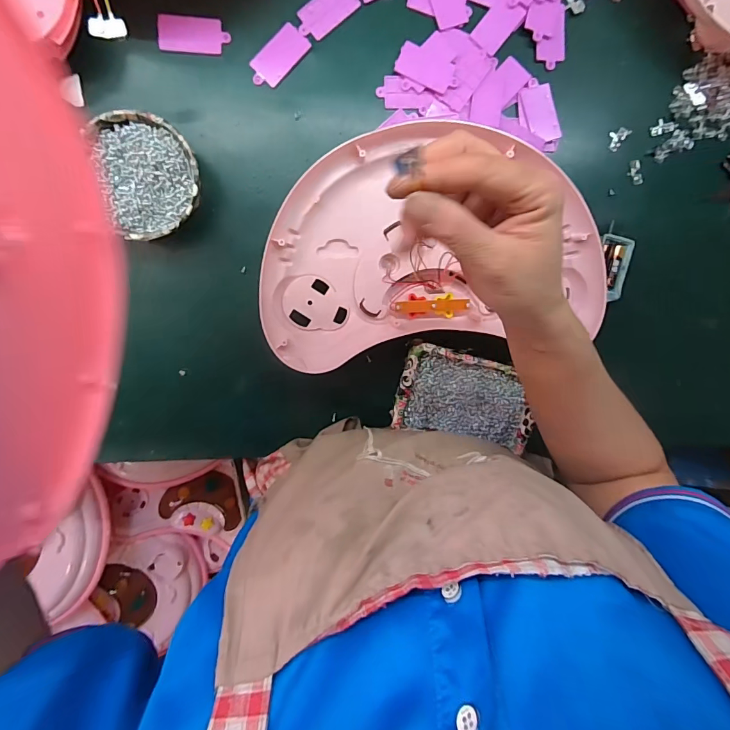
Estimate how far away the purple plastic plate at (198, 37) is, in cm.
40.2
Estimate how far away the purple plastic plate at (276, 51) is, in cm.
41.4
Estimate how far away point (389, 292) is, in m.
0.378
